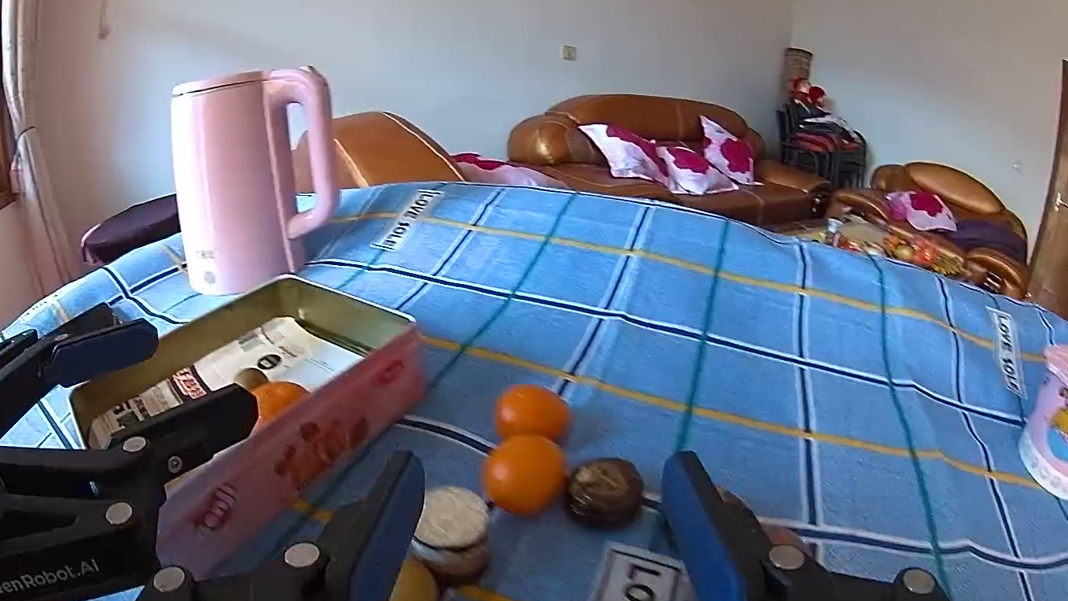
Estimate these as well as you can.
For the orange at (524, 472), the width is 3.7 centimetres.
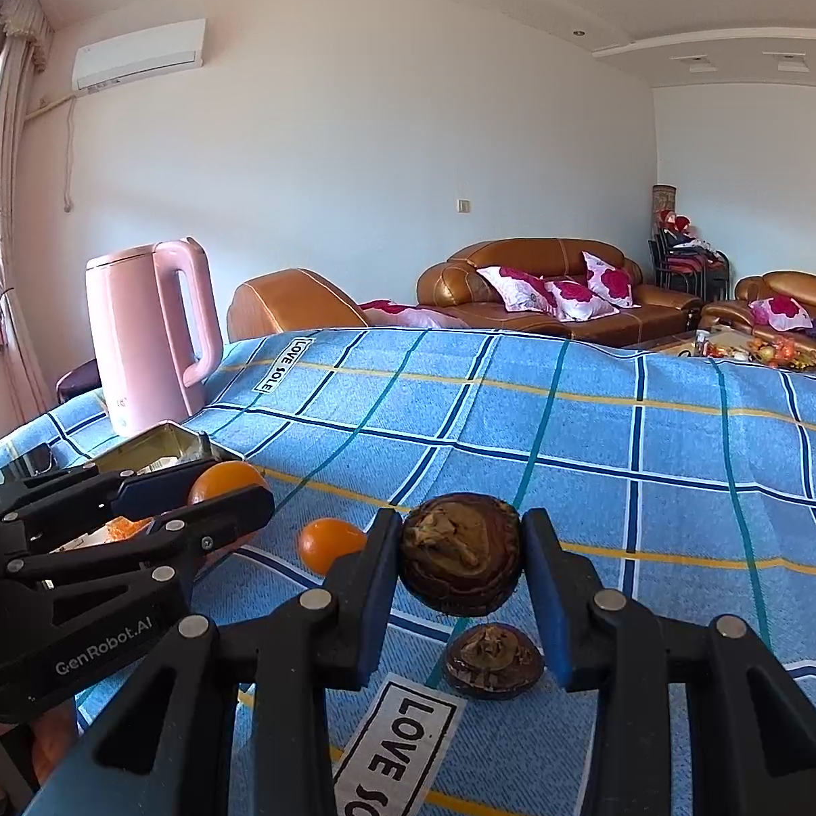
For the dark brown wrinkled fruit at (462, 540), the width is 3.2 centimetres.
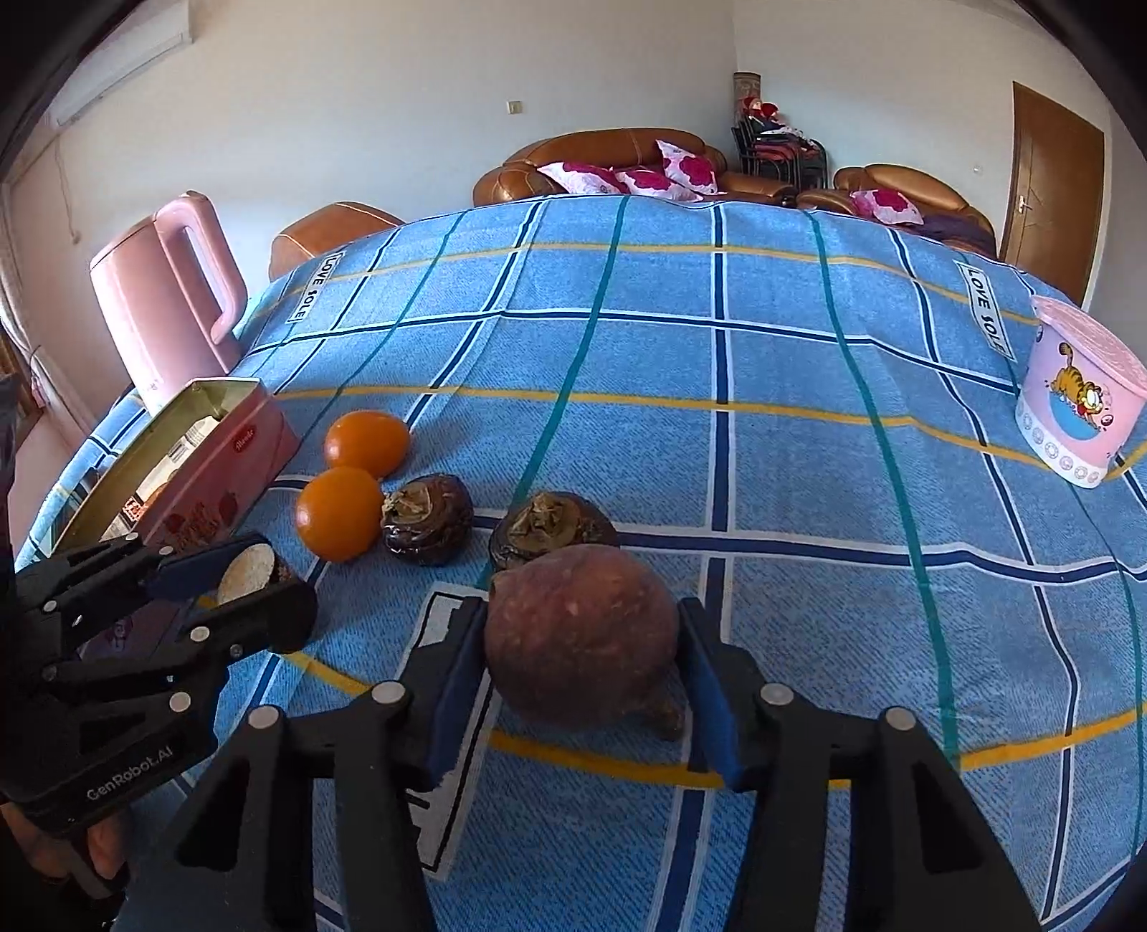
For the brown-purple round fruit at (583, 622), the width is 4.4 centimetres.
